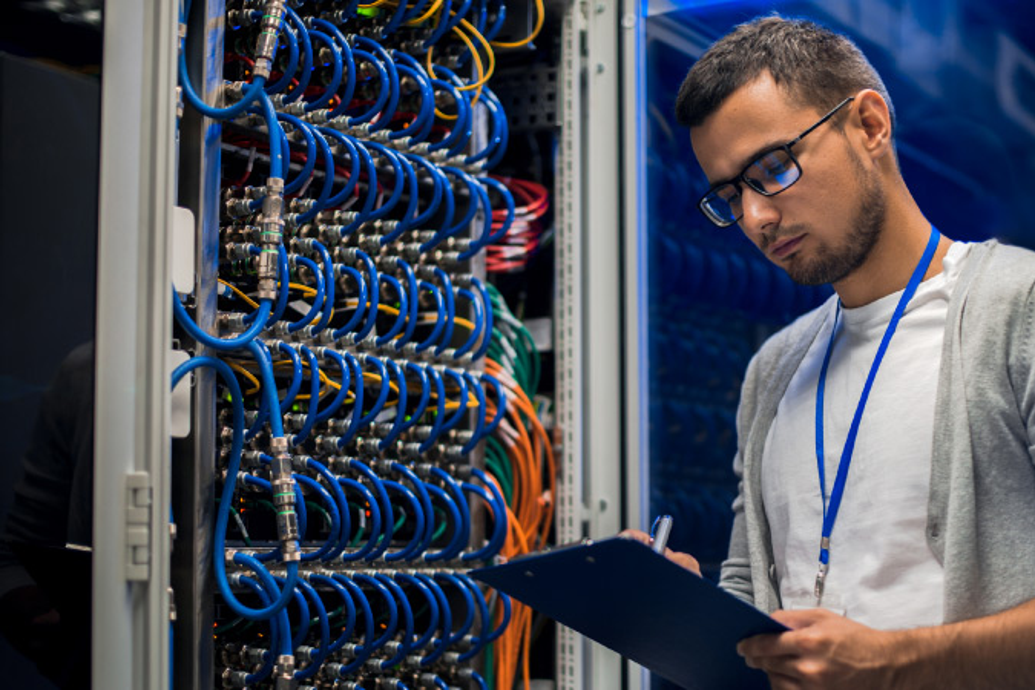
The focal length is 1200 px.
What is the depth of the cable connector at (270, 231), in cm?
205.9
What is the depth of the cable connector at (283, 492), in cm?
202.3
